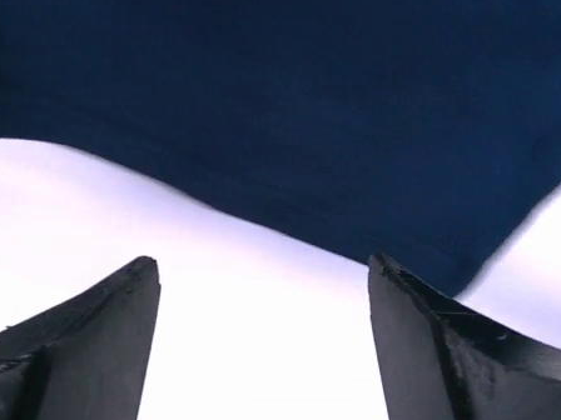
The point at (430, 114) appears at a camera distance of 15.5 cm.
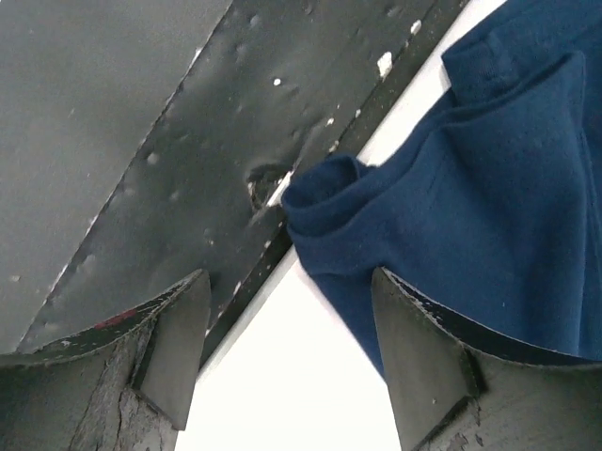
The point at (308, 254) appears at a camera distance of 14.7 cm.
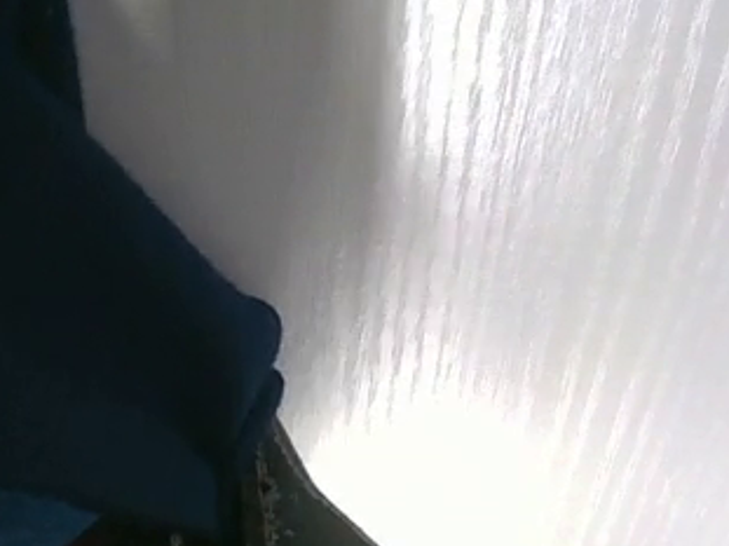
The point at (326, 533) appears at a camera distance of 9.3 cm.
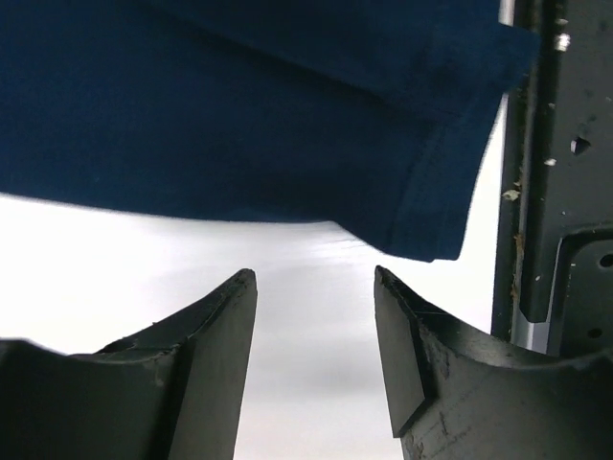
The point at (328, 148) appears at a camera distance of 15.5 cm.
